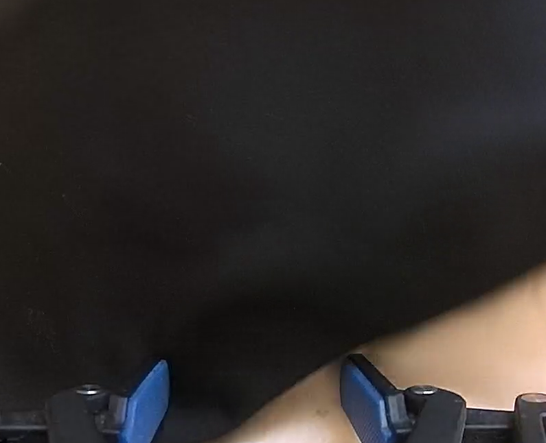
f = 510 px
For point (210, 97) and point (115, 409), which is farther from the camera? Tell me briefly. Given point (210, 97) and point (115, 409), the farther one from the lens is point (210, 97).
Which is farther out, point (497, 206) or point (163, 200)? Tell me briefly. Of point (497, 206) and point (163, 200), the more distant from the viewpoint is point (163, 200).
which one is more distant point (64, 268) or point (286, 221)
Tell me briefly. Between point (64, 268) and point (286, 221), the object deeper in the scene is point (64, 268).
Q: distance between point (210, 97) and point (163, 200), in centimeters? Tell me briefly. Straight-line distance, point (210, 97) to point (163, 200): 3.1 centimeters.
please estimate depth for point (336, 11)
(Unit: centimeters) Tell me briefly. The estimated depth of point (336, 11) from the camera is 12.5 centimeters.
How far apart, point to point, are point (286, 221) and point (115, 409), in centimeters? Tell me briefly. Point (286, 221) and point (115, 409) sit about 6.2 centimeters from each other.
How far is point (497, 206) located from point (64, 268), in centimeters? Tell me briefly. Going straight from point (497, 206) to point (64, 268) covers 12.6 centimeters.
